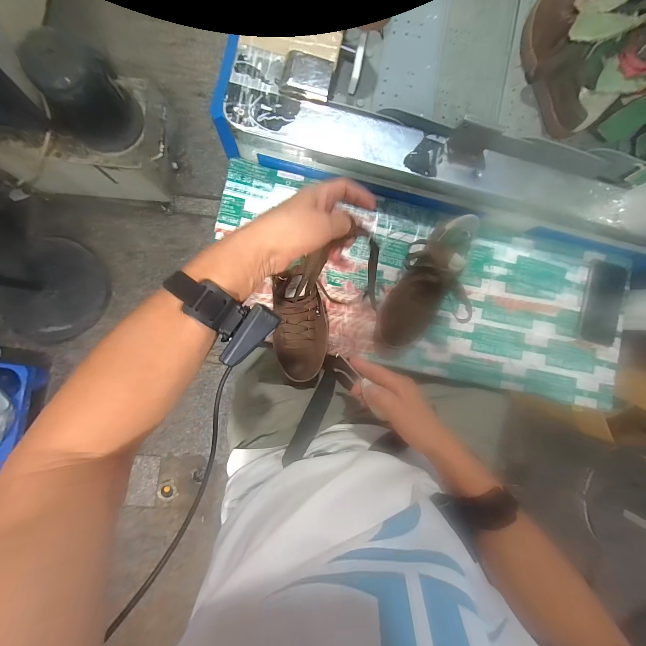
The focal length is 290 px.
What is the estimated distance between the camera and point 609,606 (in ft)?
4.46

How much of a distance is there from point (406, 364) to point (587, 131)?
1.801 feet

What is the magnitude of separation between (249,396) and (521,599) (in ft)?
1.33

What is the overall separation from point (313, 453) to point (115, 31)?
6.008 ft

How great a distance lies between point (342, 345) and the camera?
1.747 feet

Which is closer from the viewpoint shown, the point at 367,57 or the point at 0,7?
the point at 367,57

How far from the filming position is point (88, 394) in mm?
223

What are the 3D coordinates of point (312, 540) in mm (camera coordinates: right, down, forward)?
(-11, 219, 286)

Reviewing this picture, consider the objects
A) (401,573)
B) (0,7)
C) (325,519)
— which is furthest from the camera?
(0,7)

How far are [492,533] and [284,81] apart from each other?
0.68 m

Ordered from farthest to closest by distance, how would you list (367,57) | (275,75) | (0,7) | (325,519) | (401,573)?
1. (0,7)
2. (367,57)
3. (275,75)
4. (325,519)
5. (401,573)

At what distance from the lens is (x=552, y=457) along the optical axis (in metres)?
1.45

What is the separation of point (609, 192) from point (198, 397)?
4.283 ft

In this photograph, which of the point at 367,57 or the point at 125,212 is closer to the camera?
the point at 367,57

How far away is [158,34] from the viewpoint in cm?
120.2

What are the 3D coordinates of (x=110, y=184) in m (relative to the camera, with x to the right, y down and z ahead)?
(-0.778, -0.507, 1.043)

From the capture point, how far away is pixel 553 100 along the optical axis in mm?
503

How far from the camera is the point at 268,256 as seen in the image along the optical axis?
0.927ft

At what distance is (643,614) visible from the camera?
1.26 meters

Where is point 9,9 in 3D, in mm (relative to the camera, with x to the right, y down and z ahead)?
(-1067, -1064, 969)

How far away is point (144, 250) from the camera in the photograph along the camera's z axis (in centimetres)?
115.5

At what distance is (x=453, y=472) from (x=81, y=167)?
4.416 feet
